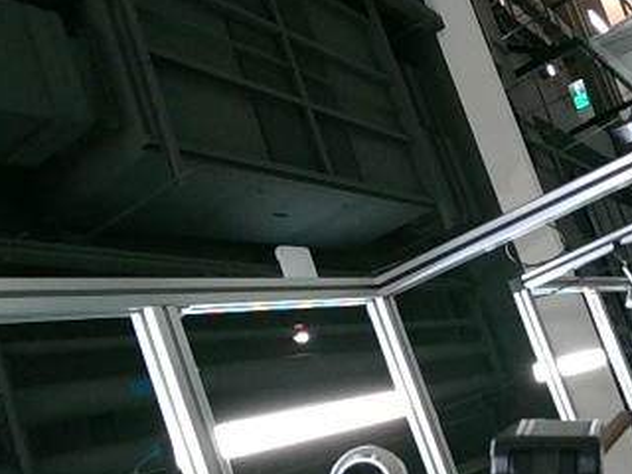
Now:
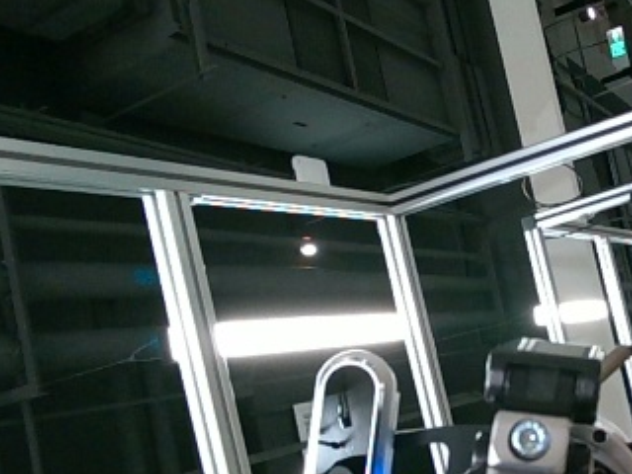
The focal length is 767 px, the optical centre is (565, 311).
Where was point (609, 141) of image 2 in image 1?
[586, 196]
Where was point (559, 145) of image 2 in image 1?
[538, 207]
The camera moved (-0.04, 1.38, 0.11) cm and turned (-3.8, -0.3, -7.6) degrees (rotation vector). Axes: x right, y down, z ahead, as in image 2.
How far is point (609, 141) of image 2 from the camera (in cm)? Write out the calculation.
In image 1: (586, 196)
Lens distortion: small
Corrected for the turn = (586, 196) rotated by (3.8, 0.3, 7.6) degrees = (609, 148)
Disparity in y = 148 − 141 = 7 px, too small to triangulate
Depth ≈ 131.5 cm
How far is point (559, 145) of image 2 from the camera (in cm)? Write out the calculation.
In image 1: (538, 207)
Lens distortion: small
Corrected for the turn = (538, 207) rotated by (3.8, 0.3, 7.6) degrees = (559, 152)
Disparity in y = 152 − 145 = 7 px, too small to triangulate
Depth ≈ 134.7 cm
